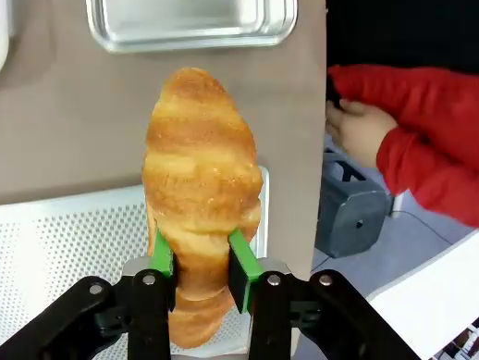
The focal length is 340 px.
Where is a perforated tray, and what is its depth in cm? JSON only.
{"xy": [10, 257], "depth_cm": 32.7}
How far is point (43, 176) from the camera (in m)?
0.32
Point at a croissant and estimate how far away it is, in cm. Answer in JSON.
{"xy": [202, 175], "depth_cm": 12.1}
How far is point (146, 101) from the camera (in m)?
0.33
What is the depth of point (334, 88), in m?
0.51
